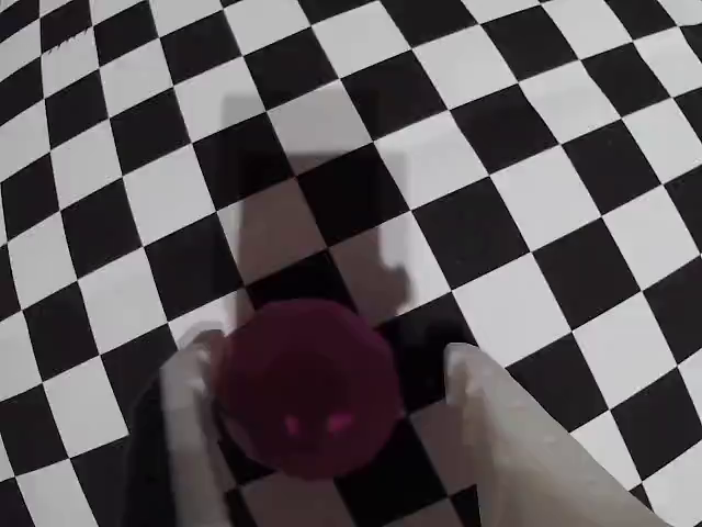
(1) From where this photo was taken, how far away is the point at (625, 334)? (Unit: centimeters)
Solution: roughly 12.8 cm
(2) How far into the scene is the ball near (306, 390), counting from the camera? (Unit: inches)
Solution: roughly 3.9 in
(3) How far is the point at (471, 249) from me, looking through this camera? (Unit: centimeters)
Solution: roughly 13.3 cm
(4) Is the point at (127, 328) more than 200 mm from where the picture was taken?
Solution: no
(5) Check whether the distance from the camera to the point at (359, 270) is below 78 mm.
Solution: no
